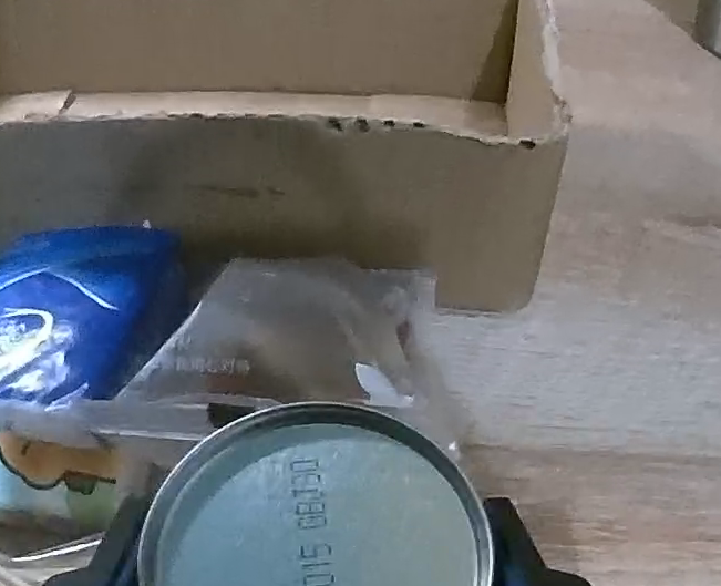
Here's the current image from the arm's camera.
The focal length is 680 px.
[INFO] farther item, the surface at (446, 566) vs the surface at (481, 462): surface at (481, 462)
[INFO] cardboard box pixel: (215, 195)
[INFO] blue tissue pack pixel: (38, 328)
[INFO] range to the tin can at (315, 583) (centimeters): 9.8
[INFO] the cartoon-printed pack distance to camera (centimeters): 14.5
